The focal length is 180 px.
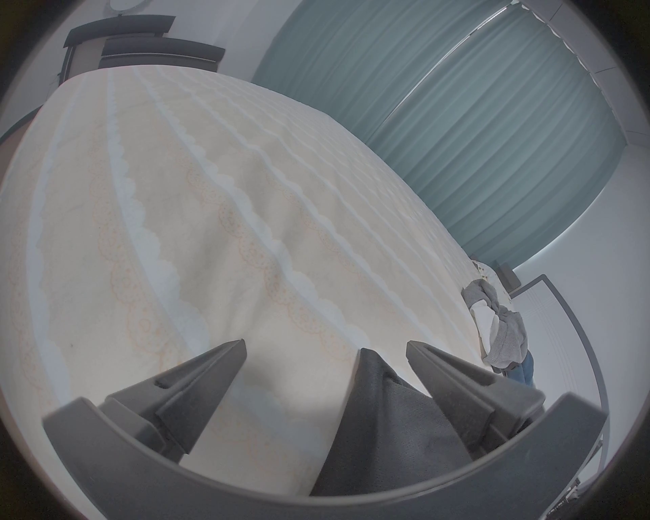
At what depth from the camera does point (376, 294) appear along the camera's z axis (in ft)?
0.551

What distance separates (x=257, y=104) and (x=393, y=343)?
1.803 feet

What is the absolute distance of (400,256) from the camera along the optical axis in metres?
0.252

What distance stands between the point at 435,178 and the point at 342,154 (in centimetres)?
118.7

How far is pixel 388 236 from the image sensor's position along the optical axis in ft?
0.879

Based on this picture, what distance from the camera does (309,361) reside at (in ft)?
0.314

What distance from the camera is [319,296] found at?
0.418ft

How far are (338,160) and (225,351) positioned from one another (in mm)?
396

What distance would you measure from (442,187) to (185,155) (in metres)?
1.585

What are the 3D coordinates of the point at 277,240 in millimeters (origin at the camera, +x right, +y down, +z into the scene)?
(-37, -15, 134)

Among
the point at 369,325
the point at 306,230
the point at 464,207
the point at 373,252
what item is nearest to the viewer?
the point at 369,325

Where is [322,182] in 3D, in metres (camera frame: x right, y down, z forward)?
(-0.003, -0.112, 0.242)

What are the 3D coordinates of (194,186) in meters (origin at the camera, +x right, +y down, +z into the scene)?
(-0.104, -0.059, 0.114)

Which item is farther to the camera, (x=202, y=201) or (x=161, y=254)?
(x=202, y=201)

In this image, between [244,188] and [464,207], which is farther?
[464,207]

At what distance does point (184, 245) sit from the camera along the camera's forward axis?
3.49 inches

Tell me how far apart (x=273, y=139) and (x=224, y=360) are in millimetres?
300

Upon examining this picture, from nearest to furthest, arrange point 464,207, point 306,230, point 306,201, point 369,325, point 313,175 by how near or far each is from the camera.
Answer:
point 369,325, point 306,230, point 306,201, point 313,175, point 464,207

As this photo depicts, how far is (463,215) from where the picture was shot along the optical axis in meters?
1.186

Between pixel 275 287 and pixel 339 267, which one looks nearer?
pixel 275 287

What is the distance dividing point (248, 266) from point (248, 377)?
65mm

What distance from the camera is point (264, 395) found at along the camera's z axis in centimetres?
7.2

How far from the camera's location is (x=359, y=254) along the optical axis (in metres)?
0.190
